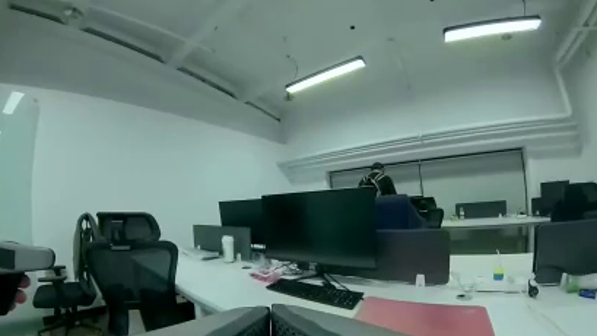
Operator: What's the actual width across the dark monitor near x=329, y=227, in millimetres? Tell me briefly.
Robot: Maybe 344 mm.
